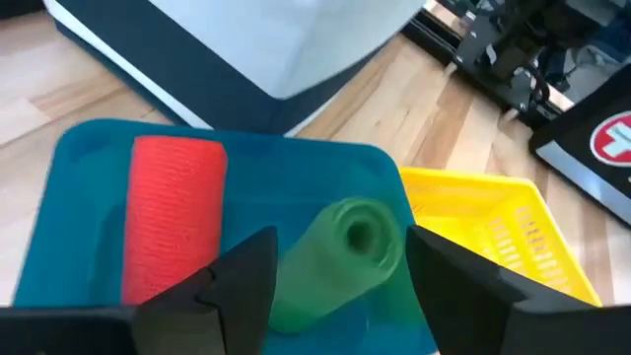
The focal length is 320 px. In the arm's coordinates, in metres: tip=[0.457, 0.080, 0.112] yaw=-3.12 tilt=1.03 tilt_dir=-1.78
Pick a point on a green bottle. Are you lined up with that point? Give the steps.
Green bottle: pixel (344, 250)
Going straight down, the gripper lands at: (327, 256)
Offset right in the picture: about 0.005 m
Offset up in the picture: about 0.001 m
Picture right, in the arm's axes = (cos(yaw), sin(yaw)) = (cos(-3.12), sin(-3.12)) = (-1.000, -0.022)
Picture up, in the arm's axes = (-sin(yaw), cos(yaw)) = (0.022, -1.000)
Move = offset right * picture right + offset up * picture up = 0.005 * (-1.000, -0.022) + 0.001 * (0.022, -1.000) = (-0.005, -0.001) m
Goal = tip + move = (0.457, 0.080) + (-0.005, -0.001) = (0.452, 0.079) m
Length of the move = sqrt((-0.005)^2 + (-0.001)^2) = 0.005 m
Lined up (within 0.02 m)? 0.005 < 0.02, so yes
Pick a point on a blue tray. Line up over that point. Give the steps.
Blue tray: pixel (89, 169)
Going straight down, the gripper lands at: (327, 256)
Offset right in the picture: about -0.110 m
Offset up in the picture: about 0.052 m
Picture right, in the arm's axes = (cos(yaw), sin(yaw)) = (cos(-3.12), sin(-3.12)) = (-1.000, -0.022)
Picture up, in the arm's axes = (-sin(yaw), cos(yaw)) = (0.022, -1.000)
Move = offset right * picture right + offset up * picture up = -0.110 * (-1.000, -0.022) + 0.052 * (0.022, -1.000) = (0.111, -0.050) m
Goal = tip + move = (0.457, 0.080) + (0.111, -0.050) = (0.568, 0.030) m
Length of the move = sqrt(0.111^2 + (-0.050)^2) = 0.122 m
Lined up already (within 0.02 m)? 0.122 >= 0.02, so no
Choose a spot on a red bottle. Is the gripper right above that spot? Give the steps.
Red bottle: pixel (174, 217)
Going straight down, the gripper lands at: (327, 256)
Offset right in the picture: about -0.062 m
Offset up in the picture: about 0.023 m
Picture right, in the arm's axes = (cos(yaw), sin(yaw)) = (cos(-3.12), sin(-3.12)) = (-1.000, -0.022)
Picture up, in the arm's axes = (-sin(yaw), cos(yaw)) = (0.022, -1.000)
Move = offset right * picture right + offset up * picture up = -0.062 * (-1.000, -0.022) + 0.023 * (0.022, -1.000) = (0.063, -0.022) m
Goal = tip + move = (0.457, 0.080) + (0.063, -0.022) = (0.520, 0.058) m
Length of the move = sqrt(0.063^2 + (-0.022)^2) = 0.067 m
Lined up (within 0.02 m)? 0.067 >= 0.02, so no
